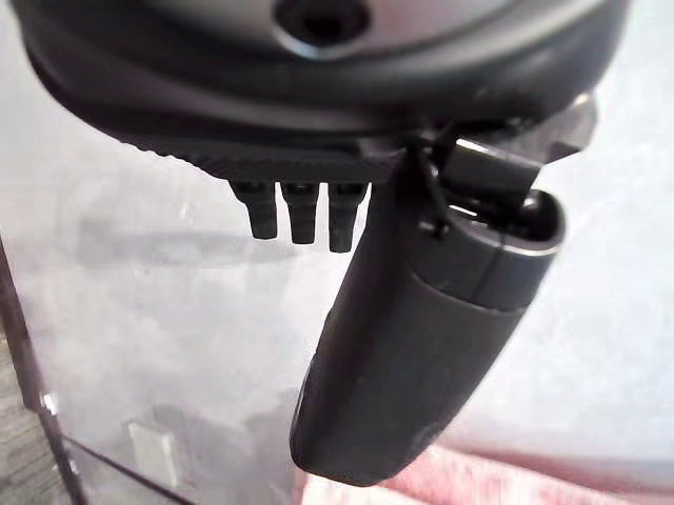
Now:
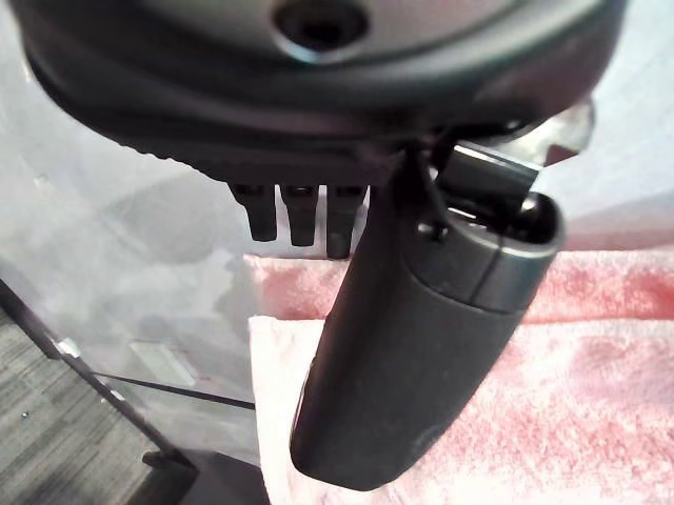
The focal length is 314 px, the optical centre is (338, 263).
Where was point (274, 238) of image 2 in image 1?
on the gripper
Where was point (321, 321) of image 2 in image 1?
on the gripper
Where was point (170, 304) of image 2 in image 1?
moved
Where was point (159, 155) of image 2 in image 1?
on the gripper
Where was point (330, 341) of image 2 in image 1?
on the gripper
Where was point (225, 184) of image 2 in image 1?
on the gripper
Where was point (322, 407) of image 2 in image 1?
on the gripper
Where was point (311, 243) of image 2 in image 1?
on the gripper
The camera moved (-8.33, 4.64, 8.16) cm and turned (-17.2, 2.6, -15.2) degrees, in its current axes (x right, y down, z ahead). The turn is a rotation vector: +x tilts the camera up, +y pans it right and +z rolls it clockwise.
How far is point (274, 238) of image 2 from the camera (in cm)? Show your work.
Same point in image 1: it moves with the camera, so can't triangulate
Estimated depth ≈ 5.6 cm
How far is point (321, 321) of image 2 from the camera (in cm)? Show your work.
Same point in image 1: it moves with the camera, so can't triangulate
Estimated depth ≈ 6.9 cm
